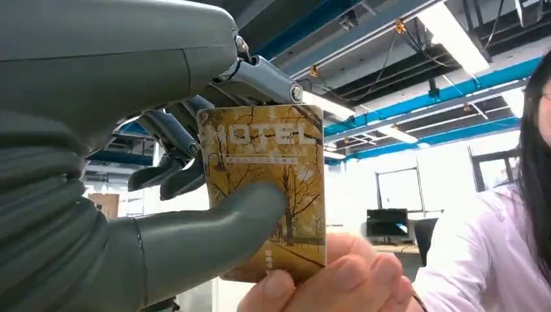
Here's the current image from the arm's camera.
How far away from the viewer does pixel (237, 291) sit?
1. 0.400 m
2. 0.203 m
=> 1.
